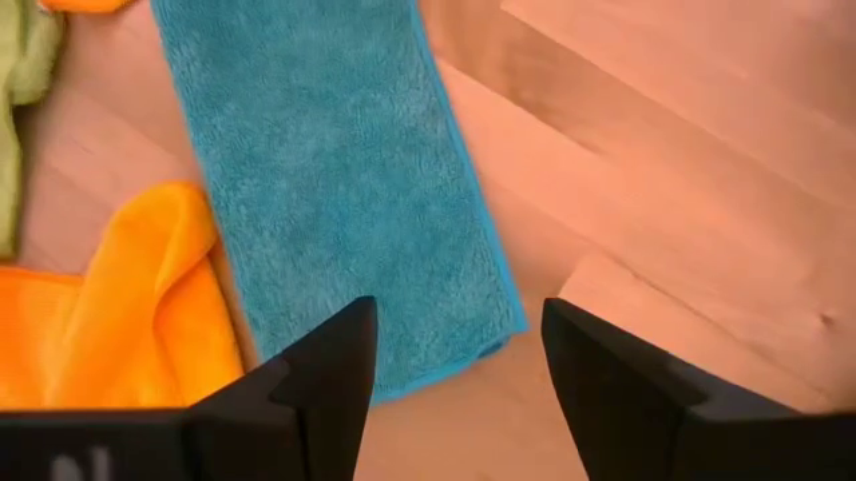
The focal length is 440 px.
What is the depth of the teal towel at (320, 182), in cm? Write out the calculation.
True size ≈ 15.2 cm
Edges: (218, 219), (459, 134)
Size in pixels = √((459 − 218)² + (219 − 134)²) = 256 px
Distance = focal length × true size ÷ size in pixels = 440 × 15.2 ÷ 256 = 26.1 cm
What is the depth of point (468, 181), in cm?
25.6
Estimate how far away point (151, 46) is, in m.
0.276
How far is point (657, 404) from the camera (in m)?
0.064
